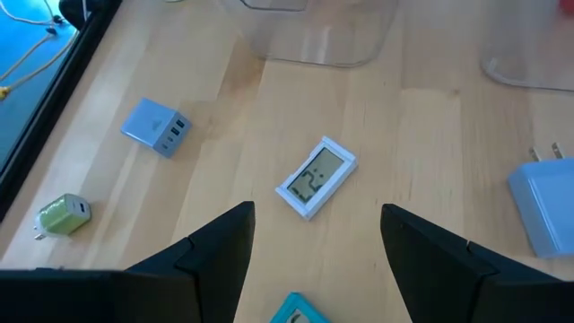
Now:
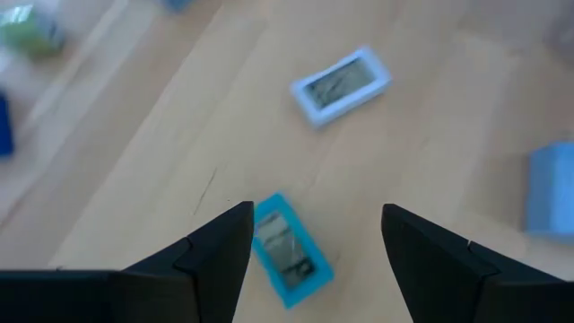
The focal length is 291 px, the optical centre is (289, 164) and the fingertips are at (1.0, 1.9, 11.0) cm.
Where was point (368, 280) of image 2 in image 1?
out of view
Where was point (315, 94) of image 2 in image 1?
[297, 191]
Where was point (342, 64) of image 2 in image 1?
[312, 157]
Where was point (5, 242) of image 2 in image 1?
out of view
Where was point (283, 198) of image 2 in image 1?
[300, 296]
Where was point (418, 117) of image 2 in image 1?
[394, 179]
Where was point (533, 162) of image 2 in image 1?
[512, 186]
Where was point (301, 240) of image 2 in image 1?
out of view
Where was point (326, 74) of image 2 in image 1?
[302, 171]
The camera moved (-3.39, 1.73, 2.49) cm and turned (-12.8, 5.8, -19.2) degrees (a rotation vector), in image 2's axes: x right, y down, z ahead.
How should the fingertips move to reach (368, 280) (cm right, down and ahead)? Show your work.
Match in image 1: out of view, so can't triangulate
Depth by eye: about 18.4 cm
Right of the camera = (x - centre x) * depth / focal length = (368 - 289) * 18.4 / 291 = 5.0 cm
Down from the camera = (y - centre y) * depth / focal length = (280 - 164) * 18.4 / 291 = 7.3 cm
From the fingertips = (right, down, depth) - fingertips = (5.0, 7.3, 18.4) - (1.0, 1.9, 11.0) = (4.0, 5.4, 7.4) cm
Between the fingers? no
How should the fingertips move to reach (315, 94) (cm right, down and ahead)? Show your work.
Match in image 1: (297, 191)
Lens distortion: small
With the camera's turn undone = (297, 191) rotated by (12.8, -5.8, 19.2) degrees = (269, 123)
Shift in x = 269 - 315 = -46 px
Pixels from centre = 269 - 289 = -20 px
Depth = (focal length * move right - pixels from centre * move ahead) / shift = (291 * (-3.39) - (-20) * 2.49) / (-46) = (-986.49 - (-49.8)) / (-46) = -936.69 / (-46) = 20.4 cm
Right of the camera = (x - centre x) * depth / focal length = (315 - 289) * 20.4 / 291 = 1.8 cm
Down from the camera = (y - centre y) * depth / focal length = (94 - 164) * 20.4 / 291 = -4.9 cm
From the fingertips = (right, down, depth) - fingertips = (1.8, -4.9, 20.4) - (1.0, 1.9, 11.0) = (0.8, -6.8, 9.4) cm
Between the fingers? no
